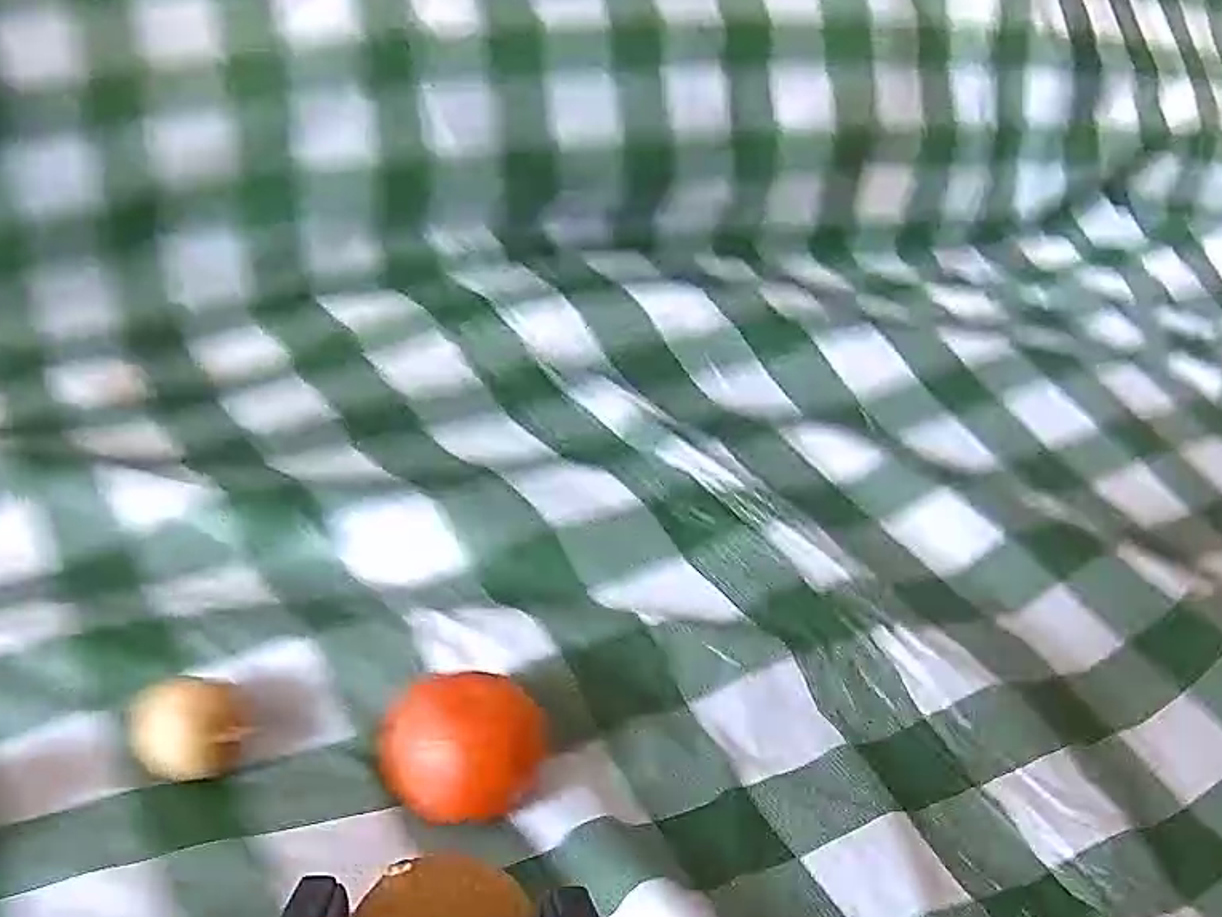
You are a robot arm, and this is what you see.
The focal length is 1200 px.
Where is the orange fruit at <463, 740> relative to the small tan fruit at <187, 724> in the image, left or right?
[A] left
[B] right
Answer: [B] right
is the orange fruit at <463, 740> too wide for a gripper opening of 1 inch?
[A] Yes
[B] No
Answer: [A] Yes
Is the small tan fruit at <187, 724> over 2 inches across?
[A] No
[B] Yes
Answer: [A] No
